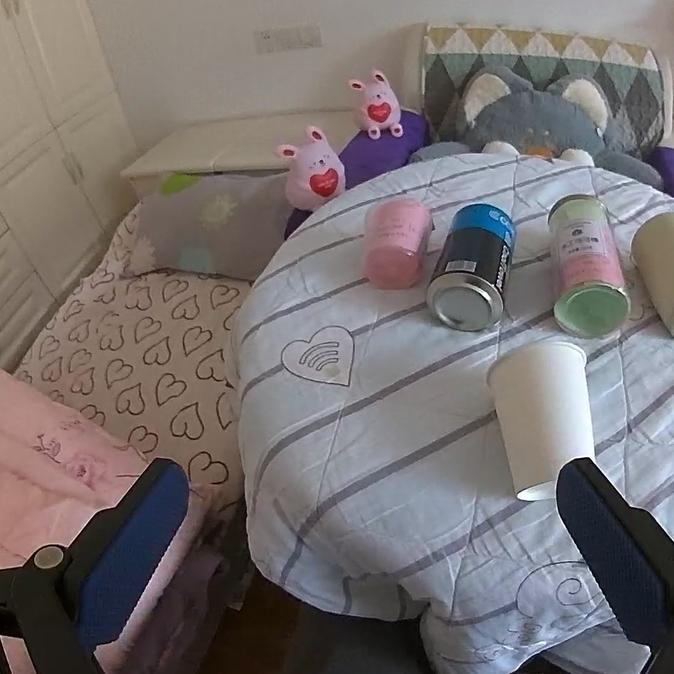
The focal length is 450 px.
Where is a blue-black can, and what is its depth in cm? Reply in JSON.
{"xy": [474, 278], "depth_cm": 33.8}
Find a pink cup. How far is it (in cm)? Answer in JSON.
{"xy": [398, 242], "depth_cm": 39.0}
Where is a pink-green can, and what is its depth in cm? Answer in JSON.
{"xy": [586, 267], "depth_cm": 32.7}
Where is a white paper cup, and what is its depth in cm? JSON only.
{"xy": [542, 422], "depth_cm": 25.2}
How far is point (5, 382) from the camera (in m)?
0.77
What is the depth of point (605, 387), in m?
0.32
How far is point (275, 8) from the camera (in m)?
1.21
